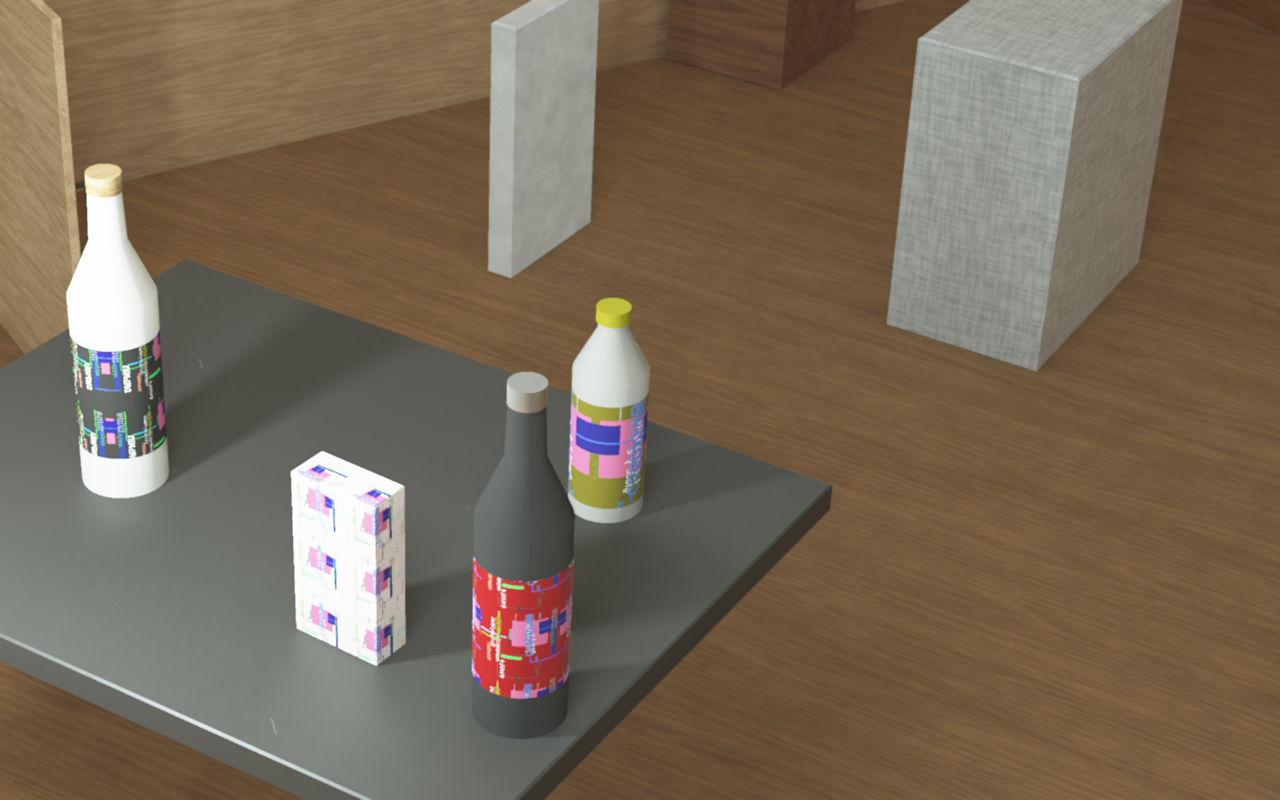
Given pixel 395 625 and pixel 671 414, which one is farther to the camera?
pixel 671 414

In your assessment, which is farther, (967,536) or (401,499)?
(967,536)

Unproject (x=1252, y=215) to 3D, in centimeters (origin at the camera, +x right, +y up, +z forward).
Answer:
(111.1, 33.5, 448.6)

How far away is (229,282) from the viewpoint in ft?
8.30

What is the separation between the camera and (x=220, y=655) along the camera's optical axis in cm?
199.9

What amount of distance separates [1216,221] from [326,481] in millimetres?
2852

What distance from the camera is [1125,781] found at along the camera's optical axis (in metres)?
3.10

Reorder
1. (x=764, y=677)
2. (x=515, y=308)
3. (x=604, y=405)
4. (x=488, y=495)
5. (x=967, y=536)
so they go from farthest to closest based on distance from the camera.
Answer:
(x=515, y=308) > (x=967, y=536) > (x=764, y=677) > (x=604, y=405) > (x=488, y=495)

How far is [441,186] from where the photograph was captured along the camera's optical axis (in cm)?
444.1

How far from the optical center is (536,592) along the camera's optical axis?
185.4 centimetres

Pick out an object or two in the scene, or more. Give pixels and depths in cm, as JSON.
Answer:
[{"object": "bottle", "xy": [522, 578], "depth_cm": 184.5}]

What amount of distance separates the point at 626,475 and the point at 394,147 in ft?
8.21

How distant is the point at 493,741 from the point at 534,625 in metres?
0.11

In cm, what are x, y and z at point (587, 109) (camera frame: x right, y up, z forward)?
(-8.9, 49.4, 420.5)

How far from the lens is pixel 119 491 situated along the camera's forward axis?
218.3 centimetres

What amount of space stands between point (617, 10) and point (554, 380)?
1.24 metres

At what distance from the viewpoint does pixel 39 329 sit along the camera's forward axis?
3.76 metres

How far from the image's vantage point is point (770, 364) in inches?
155.50
